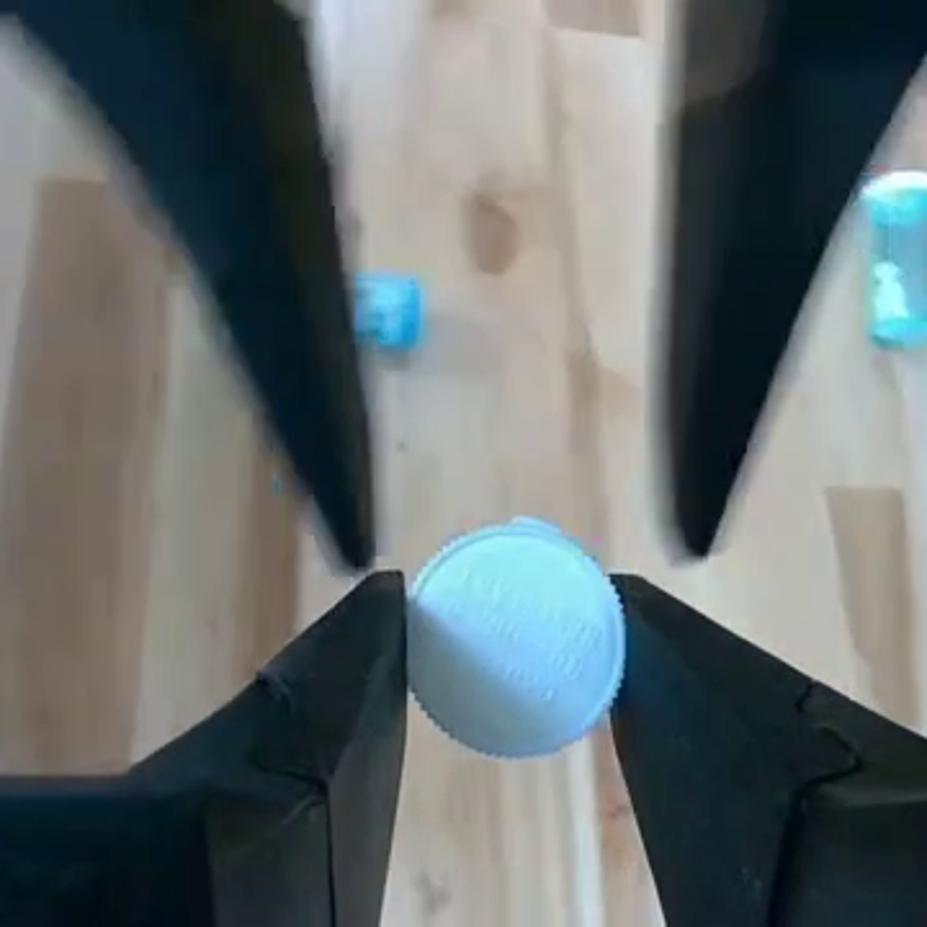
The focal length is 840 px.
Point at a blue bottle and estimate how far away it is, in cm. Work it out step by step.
Location: (905, 191)
Edges: (901, 171), (901, 346)
Apparent span = 346 − 171 = 175 px
Physical span ≈ 6.8 cm
Distance = focal length × physical span ÷ apparent span = 840 × 6.8 ÷ 175 = 32.6 cm
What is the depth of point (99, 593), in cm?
23.7
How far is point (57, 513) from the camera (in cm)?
24.1
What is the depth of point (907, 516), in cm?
29.7
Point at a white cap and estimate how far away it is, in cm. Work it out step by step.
Location: (516, 603)
Edges: (517, 521), (517, 755)
Apparent span = 755 − 521 = 234 px
Physical span ≈ 2.6 cm
Distance = focal length × physical span ÷ apparent span = 840 × 2.6 ÷ 234 = 9.3 cm
